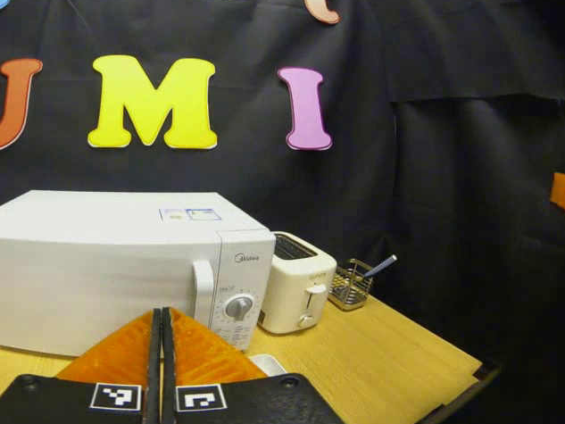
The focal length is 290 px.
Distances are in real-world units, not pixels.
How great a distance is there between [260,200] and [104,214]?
0.544 m

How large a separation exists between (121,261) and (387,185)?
3.462 feet

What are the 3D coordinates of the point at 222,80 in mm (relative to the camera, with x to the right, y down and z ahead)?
(-147, -429, 735)

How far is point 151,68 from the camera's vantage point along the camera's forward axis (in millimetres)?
621

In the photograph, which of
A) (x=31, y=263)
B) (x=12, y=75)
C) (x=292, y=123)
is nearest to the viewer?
(x=31, y=263)

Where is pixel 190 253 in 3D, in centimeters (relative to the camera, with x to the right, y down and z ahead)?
(-10.2, 5.5, 31.1)

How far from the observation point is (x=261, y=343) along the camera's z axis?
462 mm

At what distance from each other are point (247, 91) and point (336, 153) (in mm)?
382

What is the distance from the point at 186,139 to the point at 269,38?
48.0cm

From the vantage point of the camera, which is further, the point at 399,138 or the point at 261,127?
the point at 399,138

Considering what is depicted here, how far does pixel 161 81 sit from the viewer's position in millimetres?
646

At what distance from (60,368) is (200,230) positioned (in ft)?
1.047

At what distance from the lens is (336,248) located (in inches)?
41.71

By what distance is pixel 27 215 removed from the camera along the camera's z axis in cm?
26.7

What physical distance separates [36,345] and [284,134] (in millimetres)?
842

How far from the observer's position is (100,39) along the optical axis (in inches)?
20.45

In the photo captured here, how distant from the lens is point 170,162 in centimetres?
70.0

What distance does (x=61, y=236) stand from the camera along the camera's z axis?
237 mm

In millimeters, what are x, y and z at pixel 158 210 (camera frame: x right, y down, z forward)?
(-189, -1, 407)

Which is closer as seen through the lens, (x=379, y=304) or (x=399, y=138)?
(x=379, y=304)

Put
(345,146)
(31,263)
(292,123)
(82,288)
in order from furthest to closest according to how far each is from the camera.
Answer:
(345,146)
(292,123)
(82,288)
(31,263)

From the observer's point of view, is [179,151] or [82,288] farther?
[179,151]

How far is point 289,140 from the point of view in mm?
849
